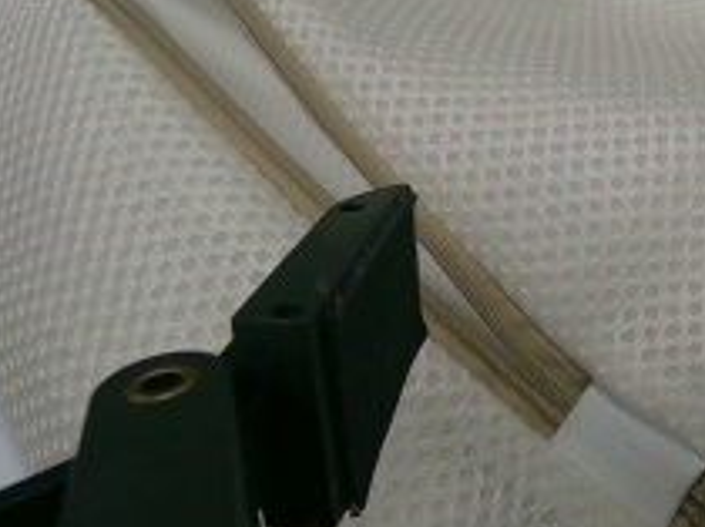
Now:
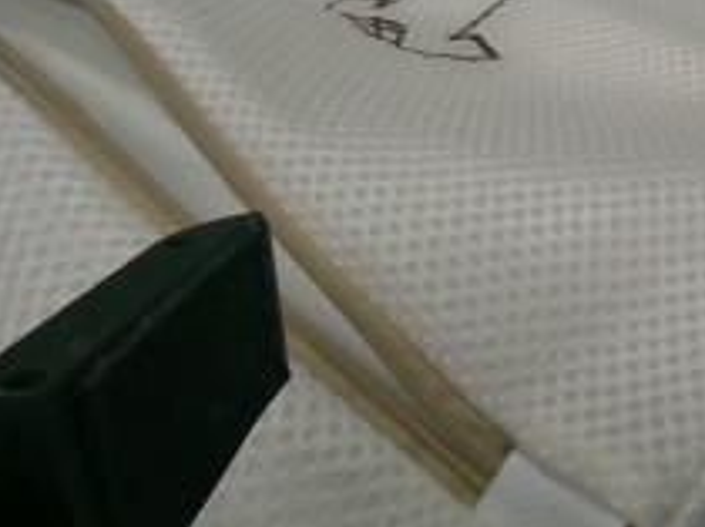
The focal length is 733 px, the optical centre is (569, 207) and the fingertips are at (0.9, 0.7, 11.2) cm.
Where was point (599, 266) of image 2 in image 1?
[683, 202]
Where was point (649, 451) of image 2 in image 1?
out of view
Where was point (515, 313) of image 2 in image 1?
[595, 246]
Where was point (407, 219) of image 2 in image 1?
[486, 147]
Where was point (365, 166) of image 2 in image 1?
[443, 92]
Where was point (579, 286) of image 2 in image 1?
[661, 221]
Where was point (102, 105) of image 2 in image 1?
[181, 26]
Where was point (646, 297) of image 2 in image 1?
out of view
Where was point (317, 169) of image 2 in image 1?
[394, 94]
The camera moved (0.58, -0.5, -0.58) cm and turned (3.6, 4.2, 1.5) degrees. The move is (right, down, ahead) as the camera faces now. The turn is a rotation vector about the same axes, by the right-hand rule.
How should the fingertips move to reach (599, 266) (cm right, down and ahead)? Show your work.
In image 1: (683, 202)
Lens distortion: small
Corrected for the turn = (683, 202) rotated by (-3.6, -4.2, -1.5) degrees = (629, 246)
Parallax in x = 629 − 599 = 30 px
Pixels from centre = 629 − 569 = 60 px
Depth = (focal length × move right − pixels from centre × move ahead) / parallax = (733 × 0.58 − 60 × (-0.58)) / 30 = (425.14 − (-34.8)) / 30 = 459.94 / 30 = 15.3 cm
Right of the camera = (x − centre x) × depth / focal length = (599 − 569) × 15.3 / 733 = 0.6 cm
Down from the camera = (y − centre y) × depth / focal length = (266 − 207) × 15.3 / 733 = 1.2 cm
Offset = (right, down, depth) − fingertips = (0.6, 1.2, 15.3) − (0.9, 0.7, 11.2) = (-0.3, 0.5, 4.1) cm
If I closed now, would that point be between the fingertips? no
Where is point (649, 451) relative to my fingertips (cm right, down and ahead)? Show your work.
In image 1: out of view, so can't triangulate
Depth ≈ 13.2 cm
Right of the camera = (x − centre x) × depth / focal length = (649 − 569) × 13.2 / 733 = 1.4 cm
Down from the camera = (y − centre y) × depth / focal length = (451 − 207) × 13.2 / 733 = 4.4 cm
Offset = (right, down, depth) − fingertips = (1.4, 4.4, 13.2) − (0.9, 0.7, 11.2) = (0.5, 3.7, 2.0) cm
If I closed now, would that point be between the fingertips? no
